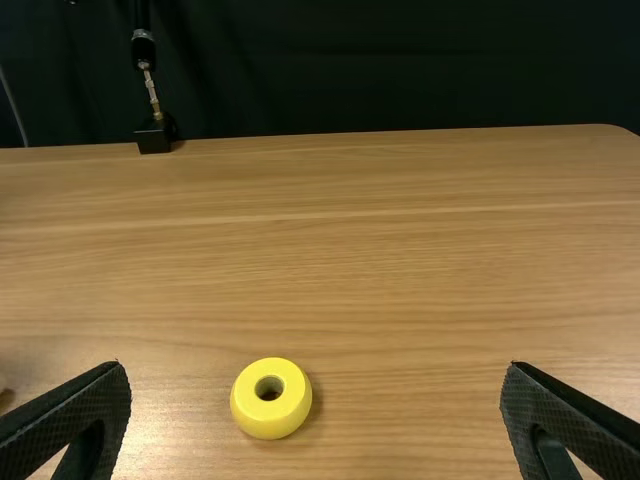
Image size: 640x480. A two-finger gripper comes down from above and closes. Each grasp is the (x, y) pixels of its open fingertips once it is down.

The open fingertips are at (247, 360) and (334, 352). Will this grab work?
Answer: No

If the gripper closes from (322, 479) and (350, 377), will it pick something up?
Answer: No

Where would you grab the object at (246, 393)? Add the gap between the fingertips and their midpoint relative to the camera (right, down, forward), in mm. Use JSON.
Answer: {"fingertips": [[216, 419], [328, 391]], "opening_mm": 70, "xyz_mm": [-25, 101, 239]}

